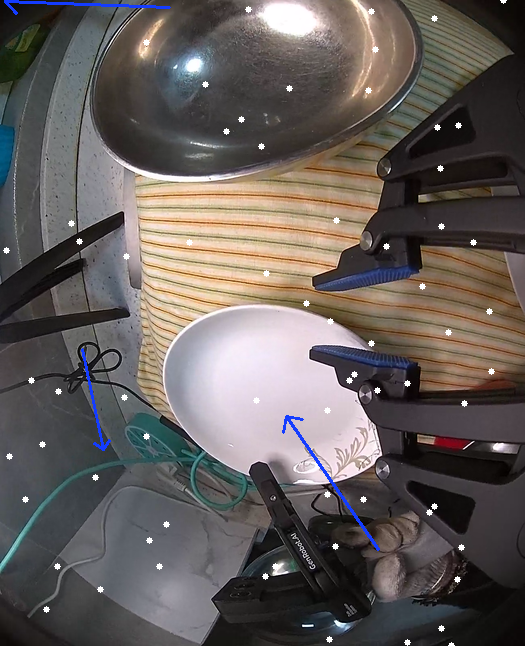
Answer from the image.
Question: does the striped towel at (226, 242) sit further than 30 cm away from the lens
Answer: No.

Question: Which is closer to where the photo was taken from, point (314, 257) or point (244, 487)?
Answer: Point (314, 257).

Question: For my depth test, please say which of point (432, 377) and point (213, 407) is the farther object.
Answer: Point (213, 407).

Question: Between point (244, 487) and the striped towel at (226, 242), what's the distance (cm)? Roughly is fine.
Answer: 31 cm.

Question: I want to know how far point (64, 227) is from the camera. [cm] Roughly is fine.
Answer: 21 cm.

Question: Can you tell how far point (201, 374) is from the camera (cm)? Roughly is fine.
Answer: 19 cm.

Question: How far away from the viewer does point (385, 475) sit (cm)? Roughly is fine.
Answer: 6 cm.

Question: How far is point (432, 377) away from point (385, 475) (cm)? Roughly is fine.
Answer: 12 cm.

